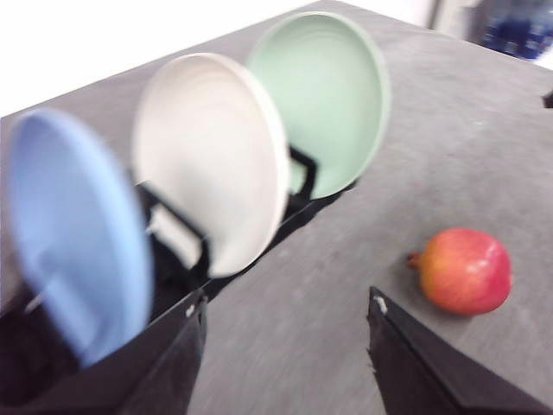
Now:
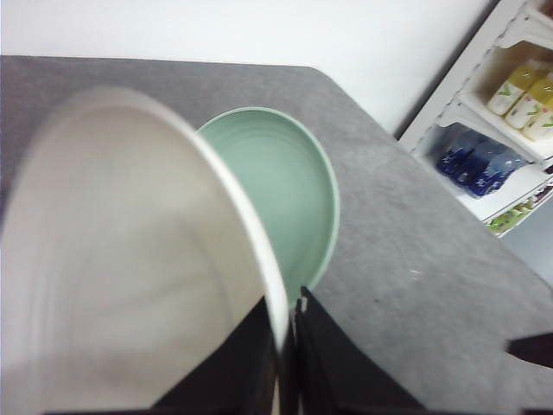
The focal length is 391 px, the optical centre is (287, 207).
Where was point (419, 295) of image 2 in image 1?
[490, 139]
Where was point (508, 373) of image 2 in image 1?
out of view
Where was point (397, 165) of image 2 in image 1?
[432, 47]
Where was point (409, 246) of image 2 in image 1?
[467, 106]
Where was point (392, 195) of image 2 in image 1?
[436, 72]
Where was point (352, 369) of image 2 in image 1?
on the gripper
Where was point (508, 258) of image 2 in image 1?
out of view
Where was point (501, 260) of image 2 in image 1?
out of view
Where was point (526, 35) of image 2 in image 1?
out of view
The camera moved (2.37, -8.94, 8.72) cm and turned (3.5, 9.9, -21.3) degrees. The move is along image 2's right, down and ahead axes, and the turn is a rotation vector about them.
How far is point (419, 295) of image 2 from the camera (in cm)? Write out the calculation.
Same point in image 1: (490, 139)
Lens distortion: small
Corrected for the turn = (490, 139) rotated by (-3.5, -9.9, 21.3) degrees = (417, 227)
Disparity in y = 227 - 295 = -68 px
Pixels from centre = 227 - 207 = 20 px
Depth = (focal length · move down - pixels from centre · move ahead) / disparity = (391 · (-8.94) - 20 · 8.72) / (-68) = (-3495.54 - 174.4) / (-68) = -3669.94 / (-68) = 54.0 cm
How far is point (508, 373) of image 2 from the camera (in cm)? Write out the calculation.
Same point in image 1: out of view, so can't triangulate
Depth ≈ 51.4 cm
